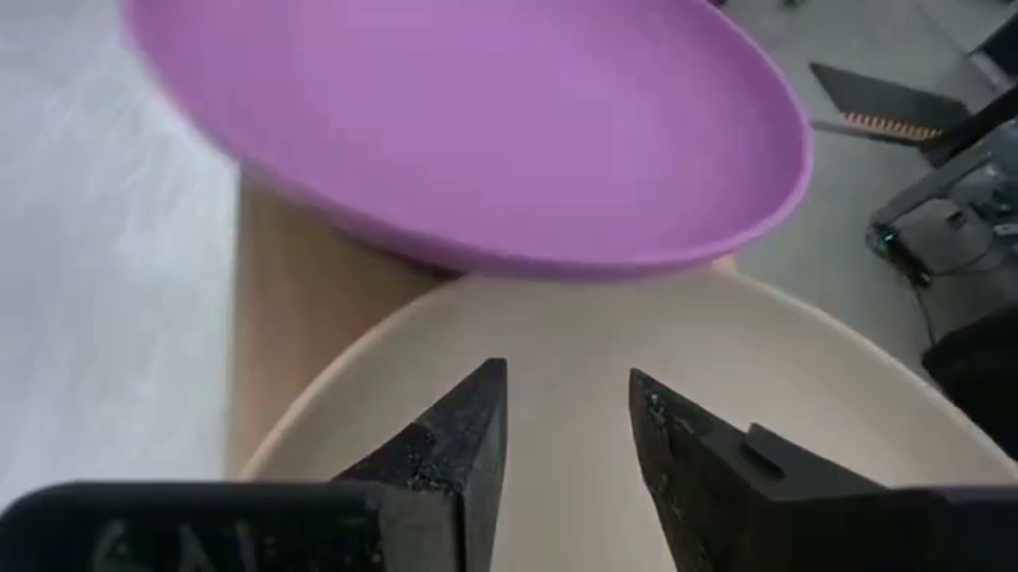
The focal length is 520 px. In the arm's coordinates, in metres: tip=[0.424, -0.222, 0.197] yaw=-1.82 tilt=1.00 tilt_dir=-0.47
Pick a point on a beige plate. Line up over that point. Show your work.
Beige plate: at (764, 382)
Spot straight below the gripper: (405, 531)
Gap right in the picture ≈ 0.102 m
Gap up in the picture ≈ 0.033 m
Picture right, in the arm's axes = (cos(yaw), sin(yaw)) = (cos(-1.82), sin(-1.82)) = (-0.247, -0.969)
Picture up, in the arm's axes = (-sin(yaw), cos(yaw)) = (0.969, -0.247)
Move = gap right × picture right + gap up × picture up = 0.102 × (-0.247, -0.969) + 0.033 × (0.969, -0.247) = (0.007, -0.107) m
Target = tip + move = (0.424, -0.222) + (0.007, -0.107) = (0.431, -0.329) m
Length of the move = √(0.007² + (-0.107)²) = 0.107 m
Lined up already (within 0.02 m)? 0.107 ≥ 0.02, so no
